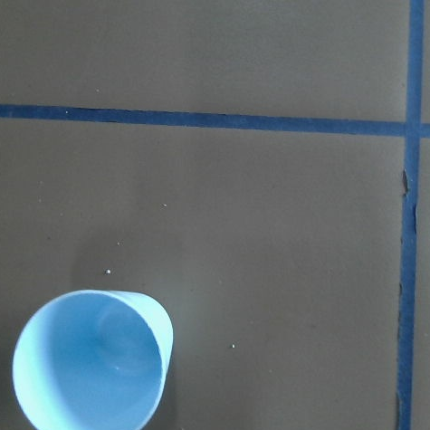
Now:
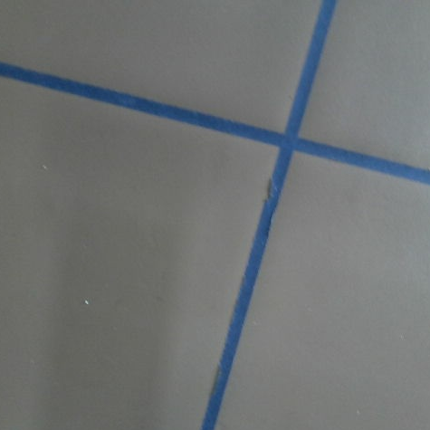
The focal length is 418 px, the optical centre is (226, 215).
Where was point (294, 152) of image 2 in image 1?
[421, 139]
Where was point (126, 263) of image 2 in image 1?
[268, 295]
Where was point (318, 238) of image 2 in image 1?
out of view
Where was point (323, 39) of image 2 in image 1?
[422, 25]
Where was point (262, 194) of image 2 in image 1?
[400, 188]
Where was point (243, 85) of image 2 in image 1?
[354, 83]
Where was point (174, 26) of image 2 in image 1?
[272, 42]
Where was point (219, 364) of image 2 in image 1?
[397, 392]
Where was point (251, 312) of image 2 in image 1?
[418, 322]
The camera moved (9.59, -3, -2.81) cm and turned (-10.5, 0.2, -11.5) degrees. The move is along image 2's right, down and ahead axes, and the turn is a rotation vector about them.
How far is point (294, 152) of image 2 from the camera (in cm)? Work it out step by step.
Match in image 1: (421, 139)
Lens distortion: small
With the camera's turn undone = (421, 139) rotated by (10.5, -0.2, 11.5) degrees = (447, 100)
Parallax in x = 447 - 294 = 153 px
Pixels from centre = 447 - 226 = 221 px
Depth = (focal length * move right - pixels from centre * move ahead) / parallax = (418 * 9.59 - 221 * (-2.81)) / 153 = (4008.62 - (-621.01)) / 153 = 4629.63 / 153 = 30.3 cm
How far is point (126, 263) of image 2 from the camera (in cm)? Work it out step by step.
Match in image 1: (268, 295)
Lens distortion: small
With the camera's turn undone = (268, 295) rotated by (10.5, -0.2, 11.5) degrees = (257, 224)
Parallax in x = 257 - 126 = 131 px
Pixels from centre = 257 - 226 = 31 px
Depth = (focal length * move right - pixels from centre * move ahead) / parallax = (418 * 9.59 - 31 * (-2.81)) / 131 = (4008.62 - (-87.11)) / 131 = 4095.73 / 131 = 31.3 cm
